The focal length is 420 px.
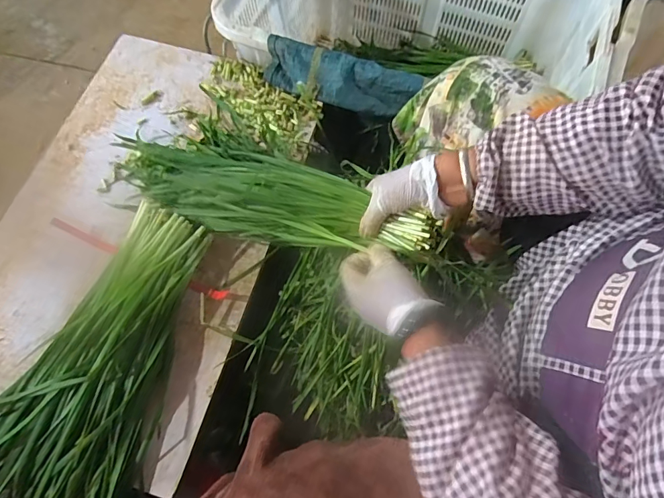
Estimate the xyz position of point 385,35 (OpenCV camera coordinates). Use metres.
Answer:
(0.147, -0.581, 1.138)

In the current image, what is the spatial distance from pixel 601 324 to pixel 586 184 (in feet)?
0.489

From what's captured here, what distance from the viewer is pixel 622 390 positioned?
9.83 inches

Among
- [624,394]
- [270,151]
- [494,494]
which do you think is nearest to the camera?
[624,394]

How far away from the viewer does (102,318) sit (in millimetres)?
537

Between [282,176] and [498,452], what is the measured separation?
1.306 feet

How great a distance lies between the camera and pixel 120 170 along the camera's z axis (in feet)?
2.200

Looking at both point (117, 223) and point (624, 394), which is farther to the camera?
point (117, 223)

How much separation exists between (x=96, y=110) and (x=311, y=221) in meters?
0.463

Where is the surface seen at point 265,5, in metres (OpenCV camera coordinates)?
(-0.138, -0.503, 0.865)

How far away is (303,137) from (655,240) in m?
0.506

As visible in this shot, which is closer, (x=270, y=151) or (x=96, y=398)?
(x=96, y=398)

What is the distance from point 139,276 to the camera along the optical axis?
558 millimetres

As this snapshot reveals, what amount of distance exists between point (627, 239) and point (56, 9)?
1.542 meters

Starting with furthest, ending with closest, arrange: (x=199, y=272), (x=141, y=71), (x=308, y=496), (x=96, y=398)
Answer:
1. (x=141, y=71)
2. (x=199, y=272)
3. (x=96, y=398)
4. (x=308, y=496)

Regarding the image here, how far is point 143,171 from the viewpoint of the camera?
2.077 ft

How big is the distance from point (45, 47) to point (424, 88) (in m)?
1.138

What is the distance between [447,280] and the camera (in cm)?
60.2

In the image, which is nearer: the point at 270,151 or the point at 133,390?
the point at 133,390

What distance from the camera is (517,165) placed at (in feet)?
1.396

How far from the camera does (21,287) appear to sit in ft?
2.008

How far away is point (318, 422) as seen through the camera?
65.9 cm

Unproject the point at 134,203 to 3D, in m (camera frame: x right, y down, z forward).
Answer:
(-0.301, -0.070, 0.637)
